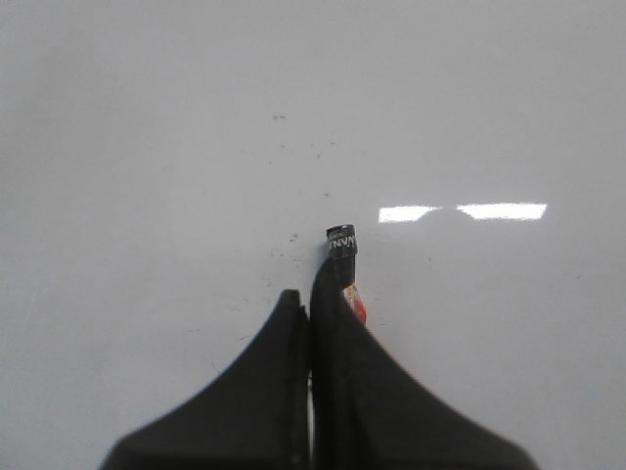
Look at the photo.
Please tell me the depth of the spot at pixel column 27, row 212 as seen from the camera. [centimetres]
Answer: ~38.5 cm
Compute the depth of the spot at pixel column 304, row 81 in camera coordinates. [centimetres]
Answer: ~37.2 cm
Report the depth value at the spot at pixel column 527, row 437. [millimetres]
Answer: ~342 mm
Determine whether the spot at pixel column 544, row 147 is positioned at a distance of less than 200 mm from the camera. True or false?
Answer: False
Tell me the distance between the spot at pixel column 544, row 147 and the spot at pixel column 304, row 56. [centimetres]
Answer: ~19.1 cm
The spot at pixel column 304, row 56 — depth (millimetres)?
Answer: ~373 mm
